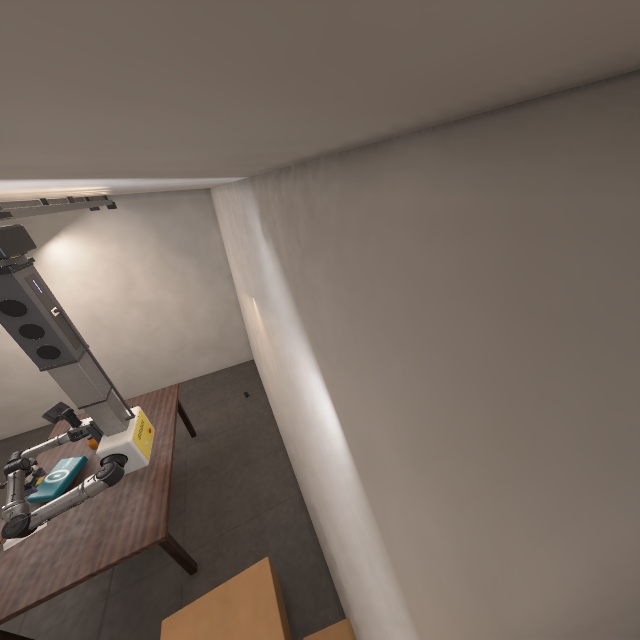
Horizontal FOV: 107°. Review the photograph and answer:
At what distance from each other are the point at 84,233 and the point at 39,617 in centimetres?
308.6

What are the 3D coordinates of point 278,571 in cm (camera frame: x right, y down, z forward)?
(-30.8, 186.6, 175.7)

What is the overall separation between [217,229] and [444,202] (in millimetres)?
3227

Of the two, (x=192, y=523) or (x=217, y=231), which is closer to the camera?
(x=192, y=523)

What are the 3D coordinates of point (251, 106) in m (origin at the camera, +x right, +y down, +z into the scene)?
(-0.029, -0.090, 0.100)

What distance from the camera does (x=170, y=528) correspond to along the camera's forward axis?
202.6 cm

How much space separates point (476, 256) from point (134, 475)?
2.407 m

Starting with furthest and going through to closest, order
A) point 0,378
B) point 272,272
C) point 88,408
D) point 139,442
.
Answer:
point 0,378 → point 139,442 → point 88,408 → point 272,272

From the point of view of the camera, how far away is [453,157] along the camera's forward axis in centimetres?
16.2

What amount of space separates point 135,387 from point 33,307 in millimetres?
2826

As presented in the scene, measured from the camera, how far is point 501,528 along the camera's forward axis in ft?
0.684

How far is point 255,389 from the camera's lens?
3358 mm

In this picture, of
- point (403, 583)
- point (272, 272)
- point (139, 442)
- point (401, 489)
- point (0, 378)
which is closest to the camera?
point (401, 489)

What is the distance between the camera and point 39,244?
2328 mm

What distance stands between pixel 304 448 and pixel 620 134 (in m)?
1.365

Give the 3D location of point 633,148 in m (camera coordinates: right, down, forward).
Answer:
(0.128, -0.070, 0.097)

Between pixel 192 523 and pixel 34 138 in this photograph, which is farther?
pixel 192 523

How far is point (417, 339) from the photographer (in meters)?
0.242

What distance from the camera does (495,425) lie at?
7.37 inches

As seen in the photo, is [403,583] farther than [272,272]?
No

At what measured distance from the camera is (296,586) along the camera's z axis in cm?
168.6

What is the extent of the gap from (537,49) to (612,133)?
0.221 ft

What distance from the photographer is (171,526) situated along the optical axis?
203.7 centimetres
